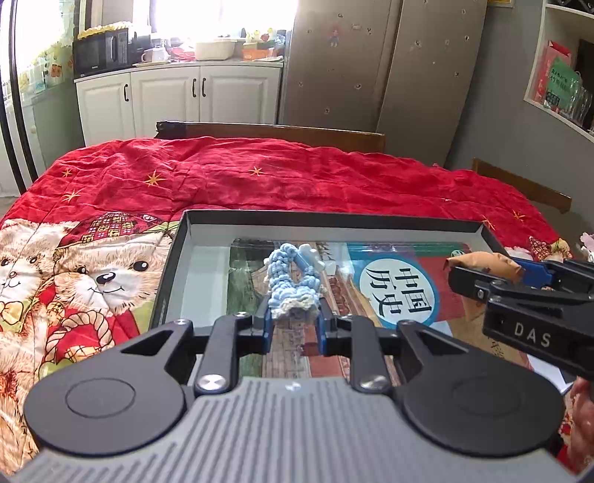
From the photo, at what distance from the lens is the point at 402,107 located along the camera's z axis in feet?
3.722

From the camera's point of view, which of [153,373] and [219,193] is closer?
[153,373]

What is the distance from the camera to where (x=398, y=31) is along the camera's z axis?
89.8cm

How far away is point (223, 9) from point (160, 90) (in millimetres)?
762

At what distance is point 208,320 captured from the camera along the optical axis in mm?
183

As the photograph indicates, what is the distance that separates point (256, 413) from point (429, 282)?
0.228 m

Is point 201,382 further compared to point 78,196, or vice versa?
point 78,196

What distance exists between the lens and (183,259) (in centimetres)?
20.6

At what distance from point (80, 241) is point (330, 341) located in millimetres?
269

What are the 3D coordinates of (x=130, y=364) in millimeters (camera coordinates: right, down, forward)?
(-45, 35, 61)

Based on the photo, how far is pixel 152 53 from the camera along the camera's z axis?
1244 millimetres

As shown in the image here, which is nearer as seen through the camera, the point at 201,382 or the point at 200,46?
the point at 201,382

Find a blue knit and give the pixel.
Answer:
(293, 279)

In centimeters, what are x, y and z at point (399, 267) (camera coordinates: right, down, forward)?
(9.8, 2.9, 24.3)

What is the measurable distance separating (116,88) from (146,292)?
1710 millimetres

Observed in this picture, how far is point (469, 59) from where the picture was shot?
0.951 meters

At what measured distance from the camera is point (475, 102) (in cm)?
109.1

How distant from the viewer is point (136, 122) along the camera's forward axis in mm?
1412

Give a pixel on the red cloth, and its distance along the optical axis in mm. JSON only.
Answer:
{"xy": [260, 178], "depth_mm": 333}
